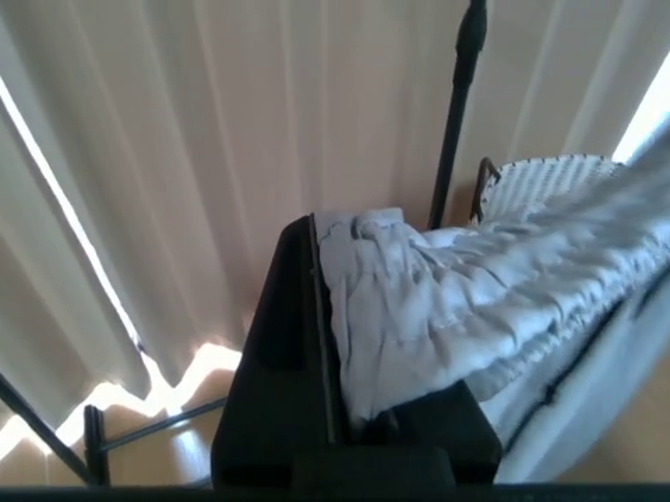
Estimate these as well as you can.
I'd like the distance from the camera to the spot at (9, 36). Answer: 20.1 in
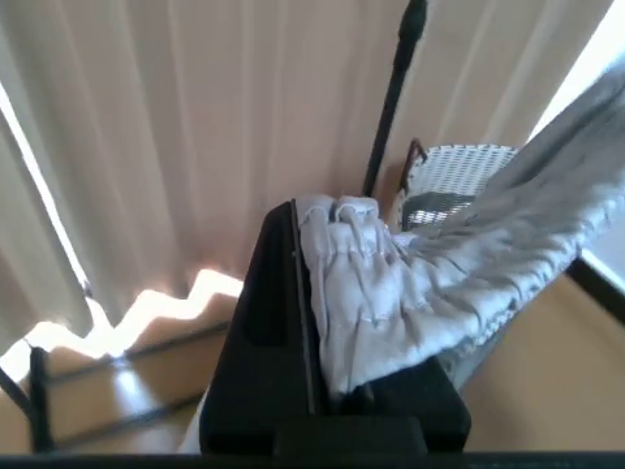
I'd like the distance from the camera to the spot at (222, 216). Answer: 40.8 in
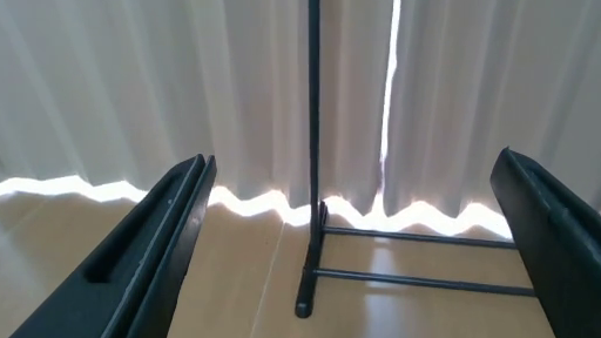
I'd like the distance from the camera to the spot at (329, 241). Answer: 44.4 in
